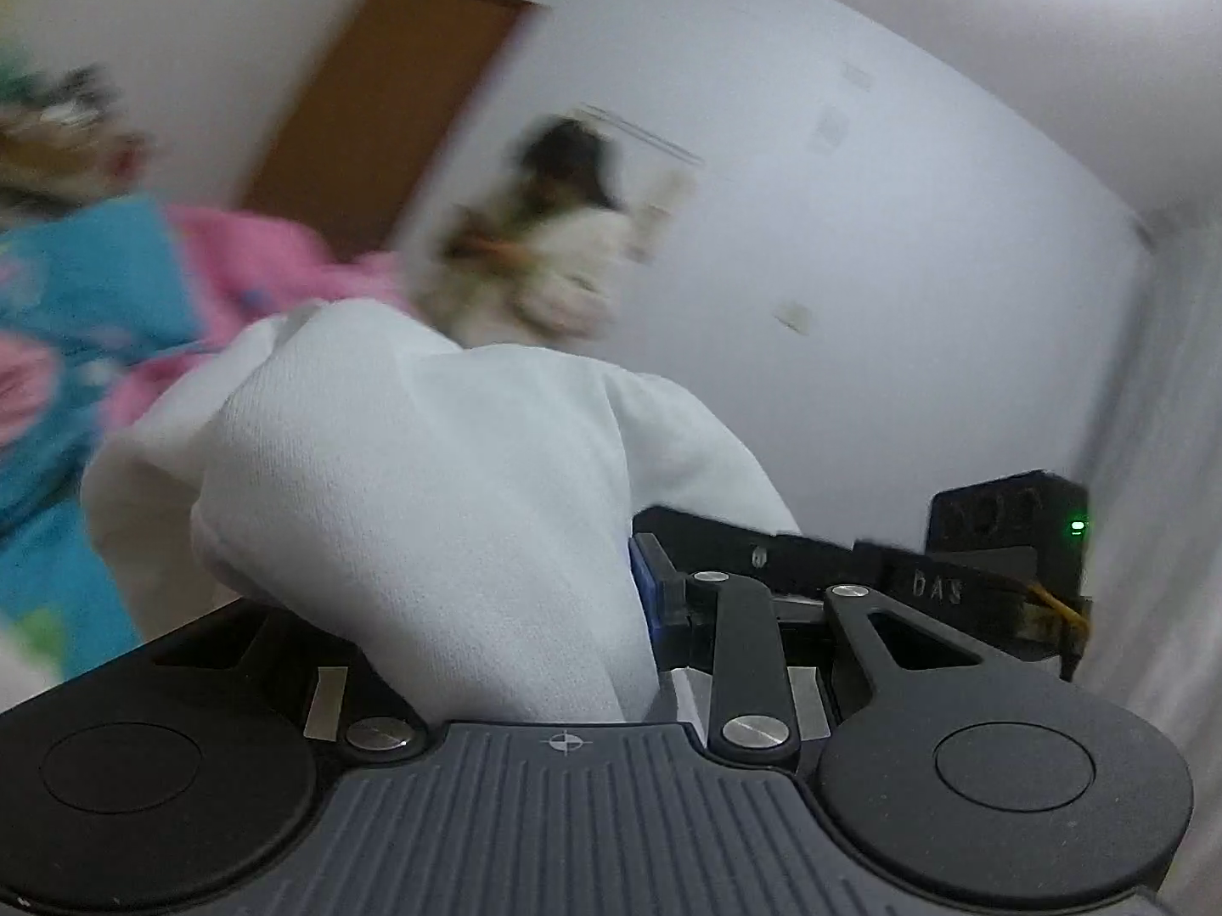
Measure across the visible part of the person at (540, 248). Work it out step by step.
Real size ≈ 42.5 cm
Opposite edges: (482, 205), (615, 304)
Apparent size = √((615 - 482)² + (304 - 205)²) = 166 px
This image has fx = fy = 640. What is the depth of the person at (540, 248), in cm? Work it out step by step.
Depth = focal length × real size / apparent size = 640 × 42.5 / 166 = 163.9 cm
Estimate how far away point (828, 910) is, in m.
0.04
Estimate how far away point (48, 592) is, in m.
0.31
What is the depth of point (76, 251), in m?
0.61
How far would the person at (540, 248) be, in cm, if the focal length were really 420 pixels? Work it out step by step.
Depth = focal length × real size / apparent size = 420 × 42.5 / 166 = 107.5 cm
